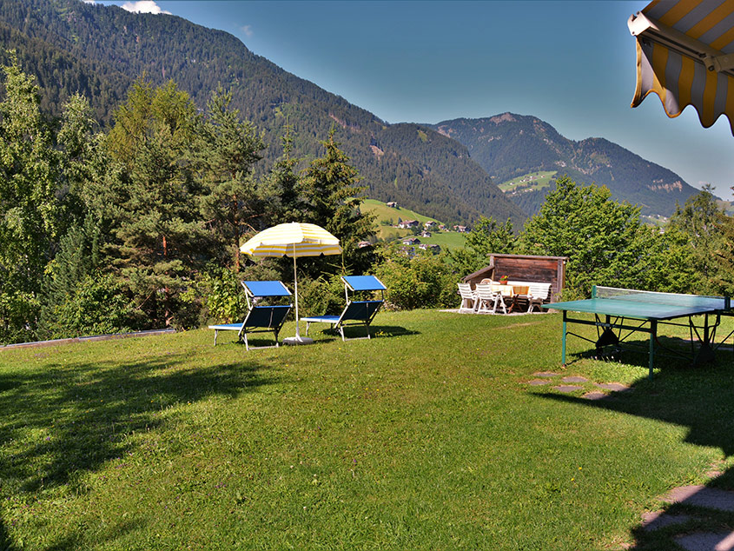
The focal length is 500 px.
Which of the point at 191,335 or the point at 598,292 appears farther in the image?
the point at 191,335

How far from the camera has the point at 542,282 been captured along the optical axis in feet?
54.2

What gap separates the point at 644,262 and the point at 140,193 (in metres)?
33.0

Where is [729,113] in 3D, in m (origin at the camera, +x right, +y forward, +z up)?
(2.31, 3.13, 1.03)

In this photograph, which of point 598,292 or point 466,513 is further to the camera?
point 598,292

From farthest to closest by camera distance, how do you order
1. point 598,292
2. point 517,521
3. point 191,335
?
point 191,335 > point 598,292 > point 517,521

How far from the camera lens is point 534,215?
39.1 meters

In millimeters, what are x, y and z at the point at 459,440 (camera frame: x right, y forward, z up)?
(827, 4427, -1459)

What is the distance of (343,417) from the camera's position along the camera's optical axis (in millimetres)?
5121

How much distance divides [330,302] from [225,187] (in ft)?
38.0

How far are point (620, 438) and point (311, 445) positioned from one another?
273cm

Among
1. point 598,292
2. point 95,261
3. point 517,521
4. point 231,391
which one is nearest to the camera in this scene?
point 517,521

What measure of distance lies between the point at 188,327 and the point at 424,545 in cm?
2623

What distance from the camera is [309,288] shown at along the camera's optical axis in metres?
18.6

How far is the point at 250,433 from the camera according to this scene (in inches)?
185

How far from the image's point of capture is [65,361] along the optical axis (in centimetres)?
847

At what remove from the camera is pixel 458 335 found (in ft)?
34.3

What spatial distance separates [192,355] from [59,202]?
26676 millimetres

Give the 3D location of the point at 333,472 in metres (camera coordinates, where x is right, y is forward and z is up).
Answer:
(-0.25, 3.84, -1.50)

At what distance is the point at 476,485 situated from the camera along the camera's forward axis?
3553mm

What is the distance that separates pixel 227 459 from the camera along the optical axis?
4116 mm

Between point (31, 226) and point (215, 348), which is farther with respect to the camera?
point (31, 226)

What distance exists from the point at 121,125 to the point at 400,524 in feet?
138
